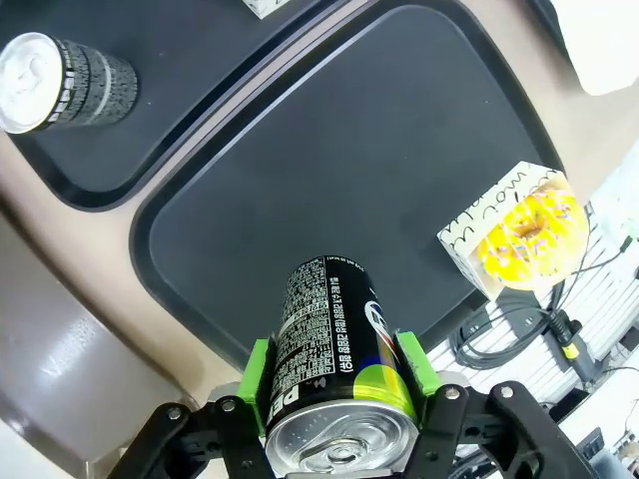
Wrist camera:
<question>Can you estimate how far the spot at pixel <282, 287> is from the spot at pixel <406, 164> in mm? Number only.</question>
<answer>142</answer>
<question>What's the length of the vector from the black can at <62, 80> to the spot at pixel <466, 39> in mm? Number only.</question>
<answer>280</answer>
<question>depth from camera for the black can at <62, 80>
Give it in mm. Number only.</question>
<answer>128</answer>
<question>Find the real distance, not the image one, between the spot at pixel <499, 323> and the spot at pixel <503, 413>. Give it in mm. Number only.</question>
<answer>503</answer>
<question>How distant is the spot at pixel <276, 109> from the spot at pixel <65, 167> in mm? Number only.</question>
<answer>181</answer>
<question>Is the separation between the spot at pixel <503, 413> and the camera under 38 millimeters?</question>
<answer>No</answer>
